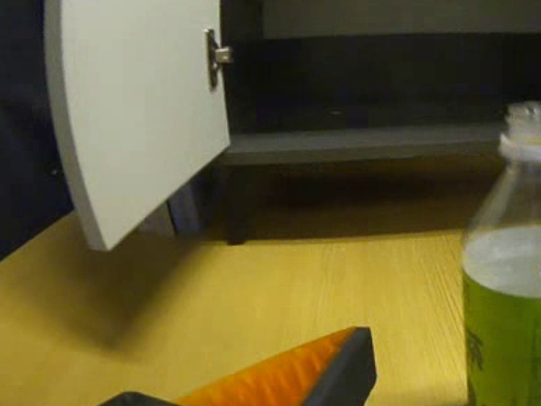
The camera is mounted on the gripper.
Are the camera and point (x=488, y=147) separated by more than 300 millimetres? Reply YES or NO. YES.
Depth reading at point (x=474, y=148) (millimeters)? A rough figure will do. Around 437 millimetres.
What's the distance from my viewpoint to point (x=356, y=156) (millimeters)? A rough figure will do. Around 464 millimetres.
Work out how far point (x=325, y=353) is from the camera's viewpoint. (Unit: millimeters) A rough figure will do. Around 143 millimetres.
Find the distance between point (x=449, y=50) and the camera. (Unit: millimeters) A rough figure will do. Around 615 millimetres.
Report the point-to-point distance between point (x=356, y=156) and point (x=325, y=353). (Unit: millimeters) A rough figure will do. Around 349 millimetres.
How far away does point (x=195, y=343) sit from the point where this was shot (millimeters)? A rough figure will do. Around 393 millimetres.
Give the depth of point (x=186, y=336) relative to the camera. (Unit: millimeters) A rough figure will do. Around 405 millimetres.
